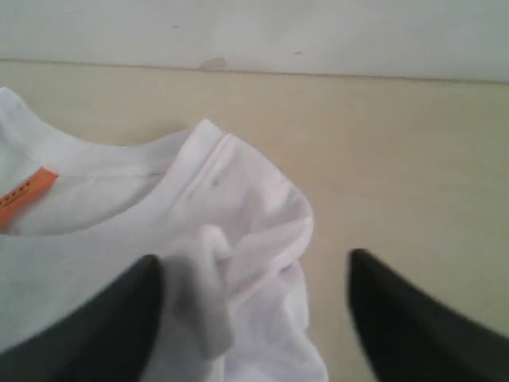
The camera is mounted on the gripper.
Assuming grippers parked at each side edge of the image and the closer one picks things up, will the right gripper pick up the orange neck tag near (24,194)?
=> No
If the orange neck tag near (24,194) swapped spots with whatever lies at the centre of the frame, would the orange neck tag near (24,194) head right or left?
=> Right
